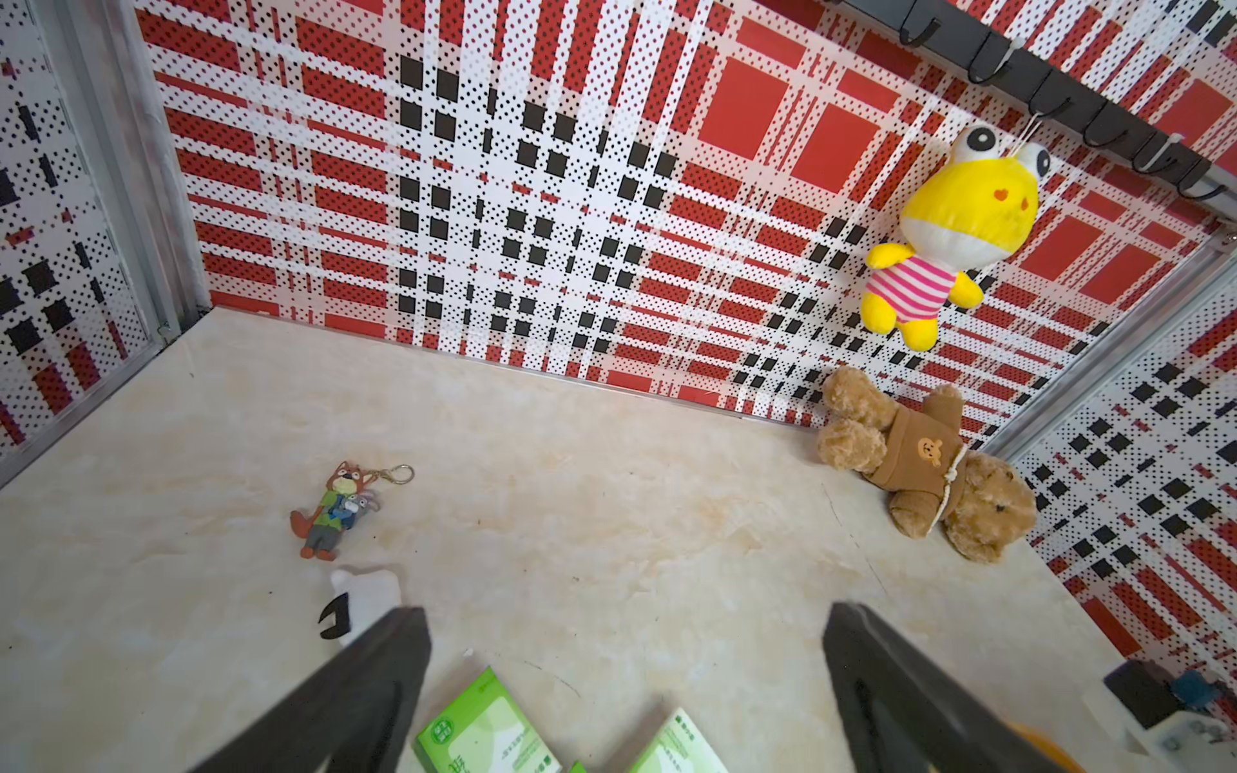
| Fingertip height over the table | 27 cm |
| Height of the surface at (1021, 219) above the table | 36 cm |
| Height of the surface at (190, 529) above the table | 0 cm |
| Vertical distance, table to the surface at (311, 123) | 20 cm |
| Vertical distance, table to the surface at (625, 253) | 17 cm |
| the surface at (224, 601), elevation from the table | 0 cm |
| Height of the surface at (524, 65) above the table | 31 cm |
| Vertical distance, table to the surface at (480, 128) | 25 cm |
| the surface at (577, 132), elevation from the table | 27 cm |
